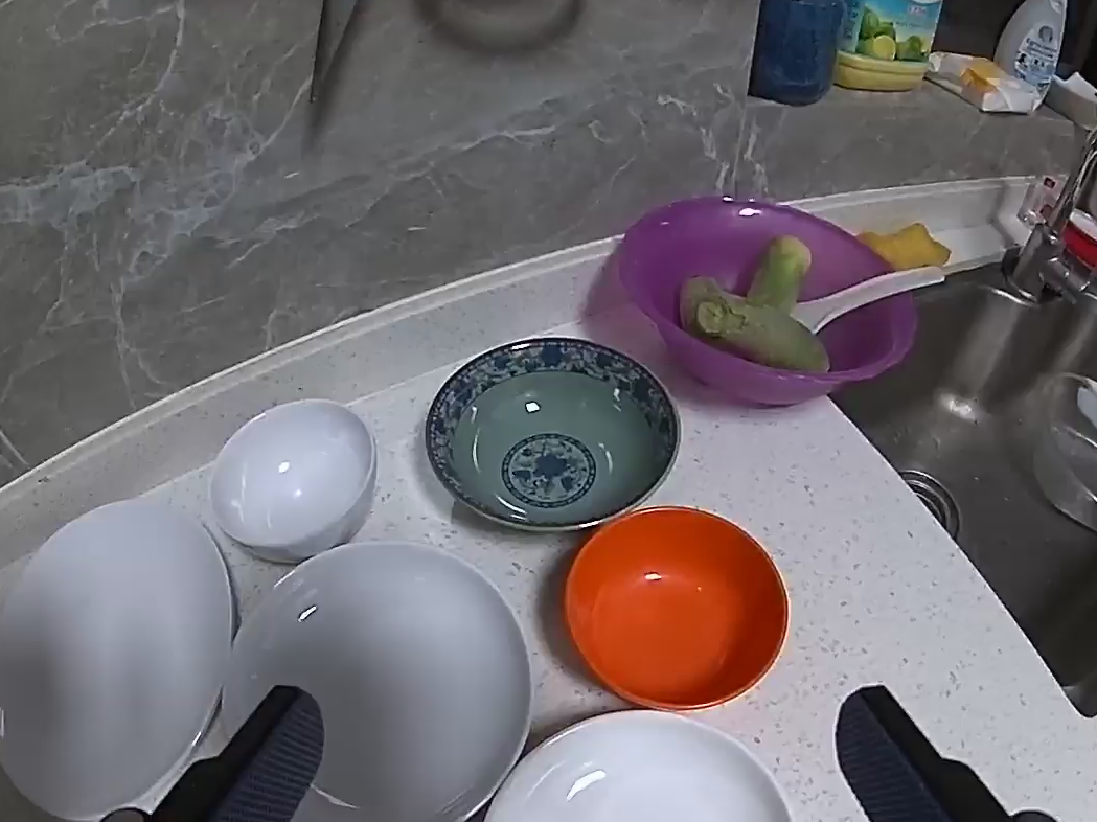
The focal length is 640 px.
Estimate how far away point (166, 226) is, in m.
0.30
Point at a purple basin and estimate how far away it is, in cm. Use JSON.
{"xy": [689, 256], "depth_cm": 50.1}
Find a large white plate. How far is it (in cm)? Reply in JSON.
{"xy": [108, 654], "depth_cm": 33.2}
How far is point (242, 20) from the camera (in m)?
0.24
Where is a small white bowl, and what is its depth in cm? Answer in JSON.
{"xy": [294, 476], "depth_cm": 41.4}
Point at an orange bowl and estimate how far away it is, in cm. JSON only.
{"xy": [673, 609], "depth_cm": 36.7}
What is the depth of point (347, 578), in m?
0.37
